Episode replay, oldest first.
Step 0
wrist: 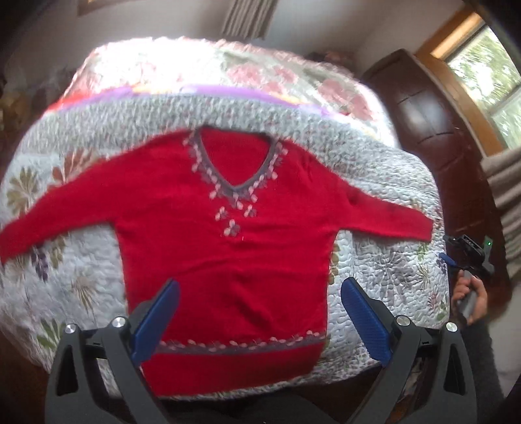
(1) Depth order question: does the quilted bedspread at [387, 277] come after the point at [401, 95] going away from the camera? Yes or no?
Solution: No.
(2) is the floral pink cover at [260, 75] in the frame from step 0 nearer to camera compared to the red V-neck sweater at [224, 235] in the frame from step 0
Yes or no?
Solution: No.
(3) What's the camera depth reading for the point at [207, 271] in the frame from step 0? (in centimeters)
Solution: 34 cm.
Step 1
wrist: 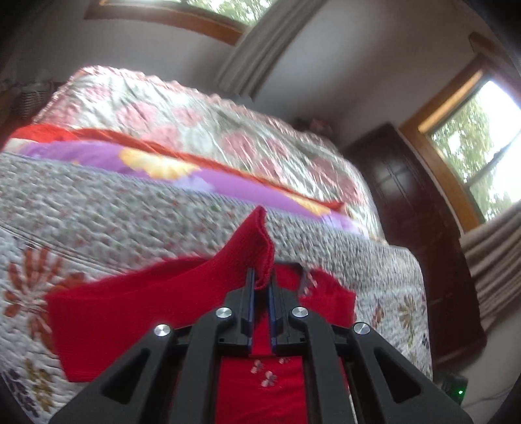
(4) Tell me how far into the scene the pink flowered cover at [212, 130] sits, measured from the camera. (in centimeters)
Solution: 86 cm.
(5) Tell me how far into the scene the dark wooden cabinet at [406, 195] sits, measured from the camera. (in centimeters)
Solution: 107 cm.
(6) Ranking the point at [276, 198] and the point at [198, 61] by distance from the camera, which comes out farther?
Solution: The point at [198, 61].
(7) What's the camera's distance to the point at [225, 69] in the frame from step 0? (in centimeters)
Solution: 82 cm.
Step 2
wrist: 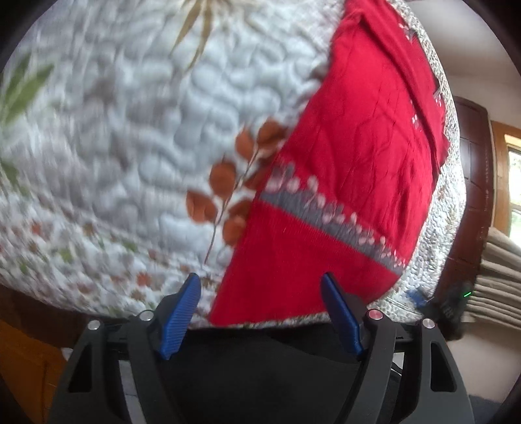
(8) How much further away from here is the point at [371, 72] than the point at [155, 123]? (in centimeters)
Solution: 6 cm.
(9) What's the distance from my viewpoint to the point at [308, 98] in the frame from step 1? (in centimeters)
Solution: 157 cm.
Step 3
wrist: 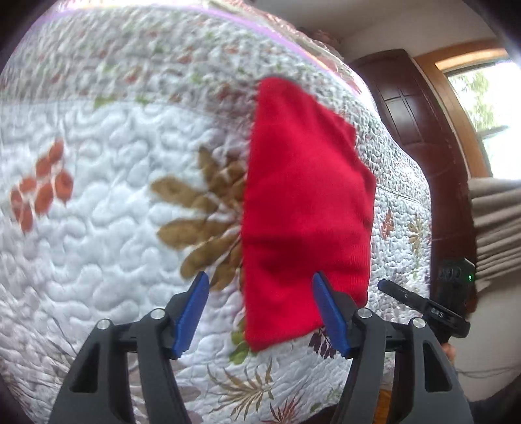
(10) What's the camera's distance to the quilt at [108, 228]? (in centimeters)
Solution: 12 cm.
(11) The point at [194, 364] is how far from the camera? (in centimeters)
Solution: 15 cm.
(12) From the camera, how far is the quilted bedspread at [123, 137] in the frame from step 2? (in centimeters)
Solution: 10 cm.
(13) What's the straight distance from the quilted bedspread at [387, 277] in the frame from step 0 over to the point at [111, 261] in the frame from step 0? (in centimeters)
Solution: 68 cm.
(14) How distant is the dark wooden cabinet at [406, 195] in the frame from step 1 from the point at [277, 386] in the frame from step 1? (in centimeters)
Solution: 134 cm.
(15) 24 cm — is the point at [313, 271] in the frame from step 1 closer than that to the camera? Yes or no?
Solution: No.
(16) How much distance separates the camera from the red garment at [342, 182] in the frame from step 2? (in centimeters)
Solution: 19 cm.
